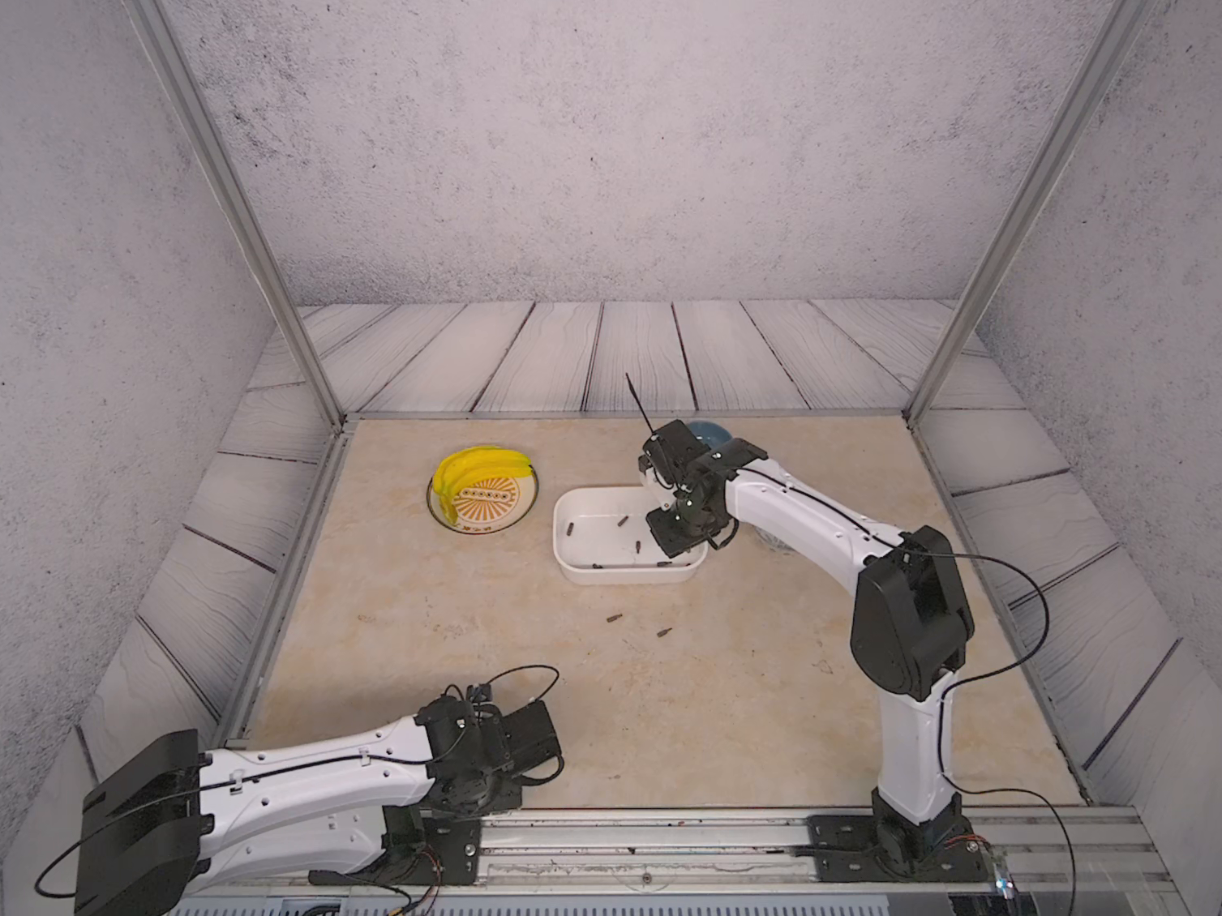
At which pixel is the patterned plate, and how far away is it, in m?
(483, 507), 1.083 m
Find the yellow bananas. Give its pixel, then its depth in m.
(456, 469), 1.075 m
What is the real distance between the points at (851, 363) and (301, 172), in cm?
100.1
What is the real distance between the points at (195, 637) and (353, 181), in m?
0.69
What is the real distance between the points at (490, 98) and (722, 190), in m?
0.36
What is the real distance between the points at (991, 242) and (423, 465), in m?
1.04
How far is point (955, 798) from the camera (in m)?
0.65
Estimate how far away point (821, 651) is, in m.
0.92
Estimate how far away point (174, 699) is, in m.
0.80
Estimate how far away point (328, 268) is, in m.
1.03
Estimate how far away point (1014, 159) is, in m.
0.90
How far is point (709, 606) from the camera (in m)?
0.97
